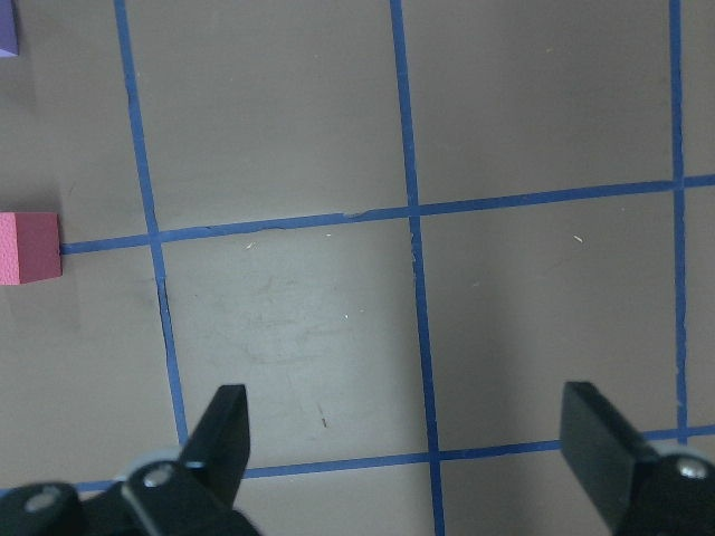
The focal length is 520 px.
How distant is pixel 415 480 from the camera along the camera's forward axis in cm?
51.0

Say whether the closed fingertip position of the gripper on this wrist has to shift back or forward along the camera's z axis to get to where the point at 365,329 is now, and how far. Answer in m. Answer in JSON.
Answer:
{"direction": "forward", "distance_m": 0.331}

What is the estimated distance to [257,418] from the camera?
50.2 centimetres

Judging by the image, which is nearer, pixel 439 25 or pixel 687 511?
pixel 687 511

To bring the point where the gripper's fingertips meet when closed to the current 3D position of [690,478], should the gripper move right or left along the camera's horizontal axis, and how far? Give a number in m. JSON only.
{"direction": "right", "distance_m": 0.047}

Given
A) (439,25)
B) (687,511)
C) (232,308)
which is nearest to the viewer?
(687,511)

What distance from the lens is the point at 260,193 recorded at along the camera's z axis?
1.555 ft

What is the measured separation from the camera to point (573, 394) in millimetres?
135

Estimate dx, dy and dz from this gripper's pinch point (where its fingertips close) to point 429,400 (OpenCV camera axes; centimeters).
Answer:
(4.8, 8.9, 33.9)

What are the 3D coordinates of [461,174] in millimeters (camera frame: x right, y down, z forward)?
(86, -83, 470)

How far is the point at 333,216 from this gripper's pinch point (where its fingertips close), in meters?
0.331

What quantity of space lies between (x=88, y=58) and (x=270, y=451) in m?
0.397

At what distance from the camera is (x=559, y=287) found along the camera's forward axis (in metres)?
0.483

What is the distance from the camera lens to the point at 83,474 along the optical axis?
20.12 inches

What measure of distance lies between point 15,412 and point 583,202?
57.3cm

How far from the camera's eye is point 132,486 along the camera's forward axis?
9.5 cm

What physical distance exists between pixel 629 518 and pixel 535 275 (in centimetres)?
42.0

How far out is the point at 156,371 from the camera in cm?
49.7

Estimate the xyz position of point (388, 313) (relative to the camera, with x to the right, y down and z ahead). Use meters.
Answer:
(0.020, 0.044, 0.488)

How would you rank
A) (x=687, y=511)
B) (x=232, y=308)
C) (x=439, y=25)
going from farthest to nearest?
(x=232, y=308) → (x=439, y=25) → (x=687, y=511)

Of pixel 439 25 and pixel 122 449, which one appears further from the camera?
pixel 122 449

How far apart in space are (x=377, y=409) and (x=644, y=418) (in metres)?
0.256

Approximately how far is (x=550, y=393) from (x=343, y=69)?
355 millimetres

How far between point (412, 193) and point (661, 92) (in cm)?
23.6

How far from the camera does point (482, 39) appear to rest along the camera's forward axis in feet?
1.493

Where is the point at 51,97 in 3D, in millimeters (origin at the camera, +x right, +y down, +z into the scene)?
(-281, -151, 464)

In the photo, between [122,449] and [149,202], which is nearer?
[149,202]
